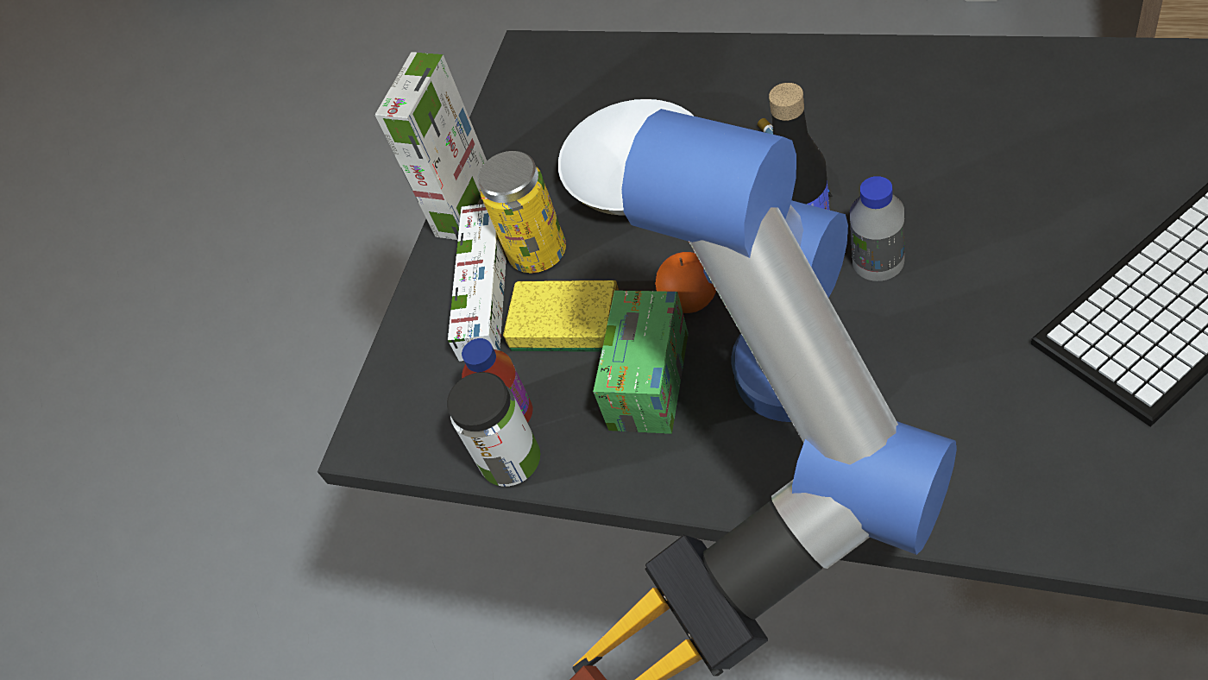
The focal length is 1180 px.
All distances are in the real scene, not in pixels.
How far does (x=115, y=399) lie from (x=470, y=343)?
5.807 ft

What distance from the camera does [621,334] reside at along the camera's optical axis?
3.702 feet

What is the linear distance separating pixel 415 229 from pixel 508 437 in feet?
5.578

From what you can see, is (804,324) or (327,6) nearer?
(804,324)

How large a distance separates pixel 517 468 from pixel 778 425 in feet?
0.826

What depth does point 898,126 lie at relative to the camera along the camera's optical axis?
1.307 meters

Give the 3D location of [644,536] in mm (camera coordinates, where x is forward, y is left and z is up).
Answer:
(2140, -75, -357)

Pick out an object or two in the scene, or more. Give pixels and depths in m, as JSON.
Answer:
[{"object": "sponge", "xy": [559, 315], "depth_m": 1.215}, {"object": "box", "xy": [433, 141], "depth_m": 1.241}]

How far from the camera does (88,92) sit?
3.274 meters

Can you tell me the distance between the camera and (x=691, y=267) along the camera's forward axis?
3.868 feet

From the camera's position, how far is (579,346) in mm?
1210

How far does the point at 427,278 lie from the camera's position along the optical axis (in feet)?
4.336

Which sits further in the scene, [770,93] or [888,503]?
[770,93]

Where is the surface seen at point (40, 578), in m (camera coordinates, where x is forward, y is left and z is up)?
(2.362, 1.131, -0.479)

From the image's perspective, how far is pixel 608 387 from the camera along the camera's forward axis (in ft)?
3.596

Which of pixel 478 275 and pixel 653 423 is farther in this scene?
pixel 478 275

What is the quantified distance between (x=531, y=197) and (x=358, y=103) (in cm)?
194.1

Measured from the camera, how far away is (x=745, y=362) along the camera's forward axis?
3.699ft
